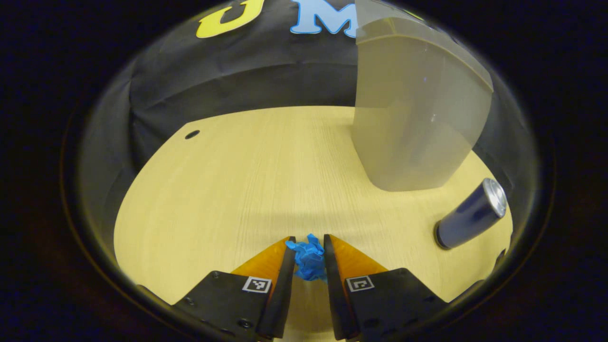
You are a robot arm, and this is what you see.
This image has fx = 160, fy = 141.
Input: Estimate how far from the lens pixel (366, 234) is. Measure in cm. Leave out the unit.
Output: 15.7
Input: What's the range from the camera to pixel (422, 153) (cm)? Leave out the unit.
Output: 13.2
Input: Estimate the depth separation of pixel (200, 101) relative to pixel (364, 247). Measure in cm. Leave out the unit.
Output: 34.2
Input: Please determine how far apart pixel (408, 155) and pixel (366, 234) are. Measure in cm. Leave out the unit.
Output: 11.5
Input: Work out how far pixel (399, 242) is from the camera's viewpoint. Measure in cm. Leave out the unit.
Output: 14.2
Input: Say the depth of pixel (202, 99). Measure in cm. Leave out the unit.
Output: 48.2
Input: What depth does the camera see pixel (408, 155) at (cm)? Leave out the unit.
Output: 14.2
